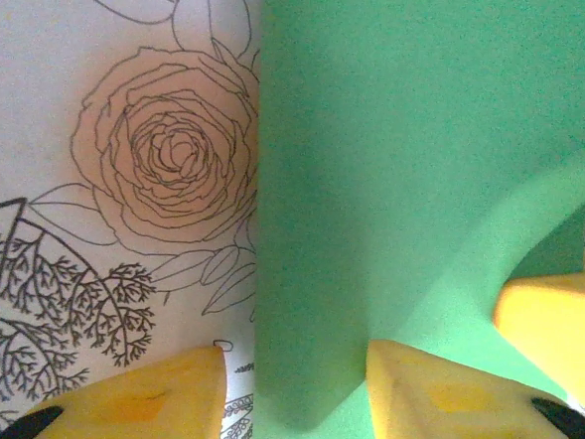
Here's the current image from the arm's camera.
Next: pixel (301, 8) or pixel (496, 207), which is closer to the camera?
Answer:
Pixel (301, 8).
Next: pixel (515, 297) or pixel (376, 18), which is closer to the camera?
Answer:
Pixel (376, 18).
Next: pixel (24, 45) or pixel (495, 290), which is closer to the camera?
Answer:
Pixel (24, 45).
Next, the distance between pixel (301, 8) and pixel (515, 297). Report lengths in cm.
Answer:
9.0 centimeters.
